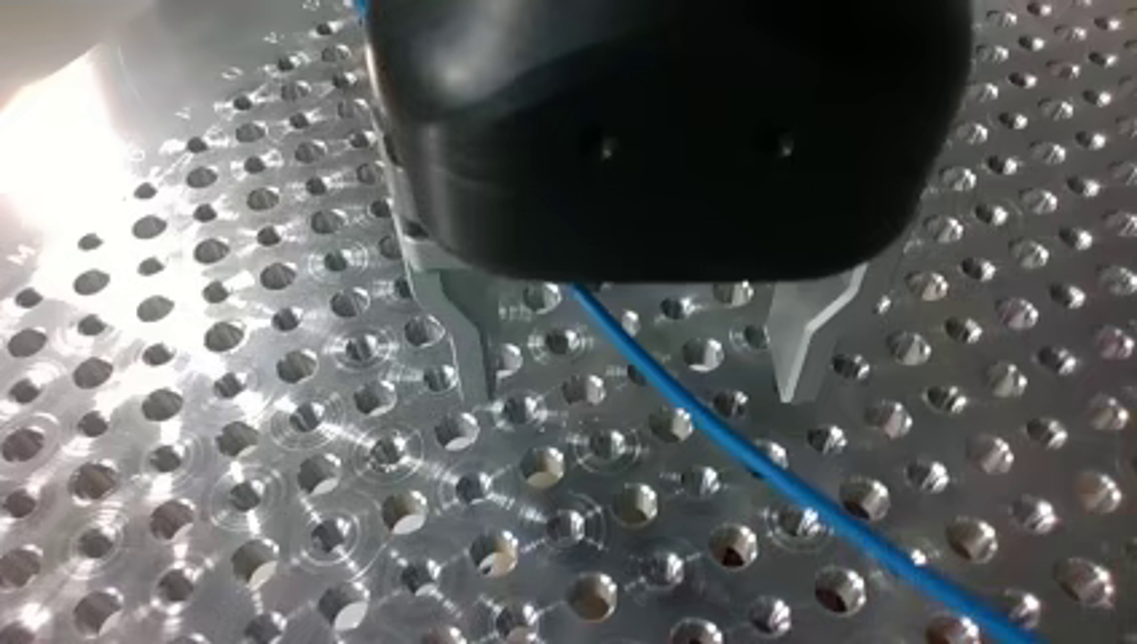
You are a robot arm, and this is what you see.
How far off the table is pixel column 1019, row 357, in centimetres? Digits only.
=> 0
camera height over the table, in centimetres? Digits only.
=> 15
